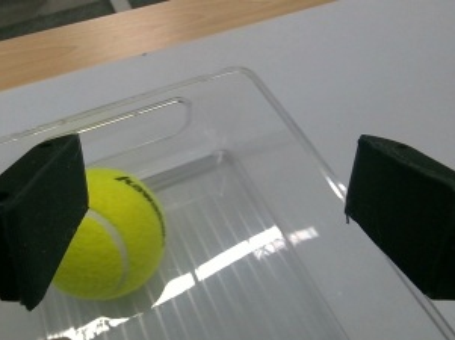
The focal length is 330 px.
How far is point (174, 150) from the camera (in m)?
0.242
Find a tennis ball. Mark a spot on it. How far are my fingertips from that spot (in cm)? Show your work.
Where the fingertips would meet: at (211, 167), depth ~ 10.8 cm
Tennis ball: at (112, 256), depth ~ 14.3 cm
Ahead = object depth - fingertip depth = 14.3 - 10.8 = 3.5 cm
Right of the fingertips ~ -4.1 cm
Down from the fingertips ~ 3.7 cm
Straight-line distance = sqrt(ahead**2 + right**2 + down**2) = sqrt(3.5**2 + (-4.1)**2 + 3.7**2) = 6.5 cm
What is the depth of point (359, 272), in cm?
20.0
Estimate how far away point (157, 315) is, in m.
0.183
